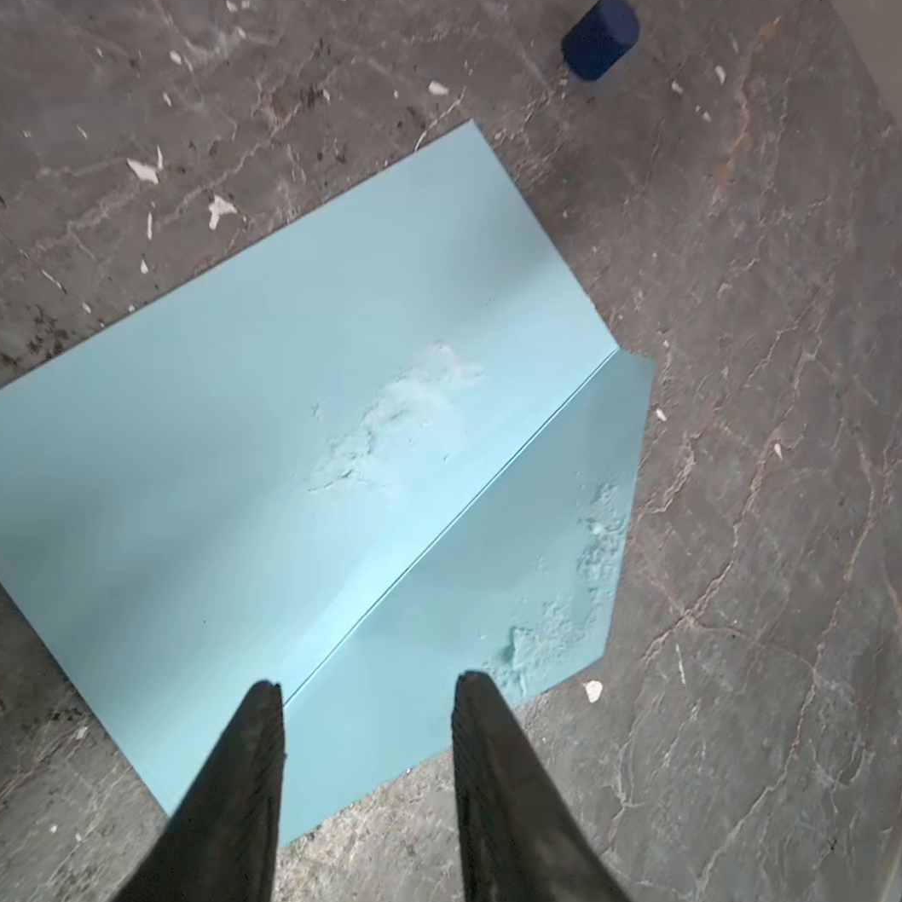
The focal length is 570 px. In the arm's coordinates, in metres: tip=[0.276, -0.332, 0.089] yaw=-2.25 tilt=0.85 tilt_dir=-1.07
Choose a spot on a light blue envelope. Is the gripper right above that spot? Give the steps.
Light blue envelope: at (306, 486)
Where the gripper would land: (258, 663)
Error right in the image ≈ 0.012 m
Error up in the image ≈ 0.047 m
Image right, in the arm's axes = (cos(yaw), sin(yaw)) = (cos(-2.25), sin(-2.25)) = (-0.628, -0.778)
Image up, in the arm's axes = (-sin(yaw), cos(yaw)) = (0.778, -0.628)
Move = error right × image right + error up × image up = 0.012 × (-0.628, -0.778) + 0.047 × (0.778, -0.628) = (0.029, -0.039) m
Target = tip + move = (0.276, -0.332) + (0.029, -0.039) = (0.305, -0.371) m
Distance to move = √(0.029² + (-0.039)²) = 0.049 m
Lined up (within 0.02 m)? 0.049 ≥ 0.02, so no
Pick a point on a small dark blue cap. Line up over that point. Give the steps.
Small dark blue cap: at (602, 35)
Where the gripper would land: (258, 663)
Error right in the image ≈ 0.138 m
Error up in the image ≈ 0.241 m
Image right, in the arm's axes = (cos(yaw), sin(yaw)) = (cos(-2.25), sin(-2.25)) = (-0.628, -0.778)
Image up, in the arm's axes = (-sin(yaw), cos(yaw)) = (0.778, -0.628)
Move = error right × image right + error up × image up = 0.138 × (-0.628, -0.778) + 0.241 × (0.778, -0.628) = (0.101, -0.259) m
Target = tip + move = (0.276, -0.332) + (0.101, -0.259) = (0.377, -0.591) m
Distance to move = √(0.101² + (-0.259)²) = 0.278 m
Lined up already (within 0.02 m)? 0.278 ≥ 0.02, so no
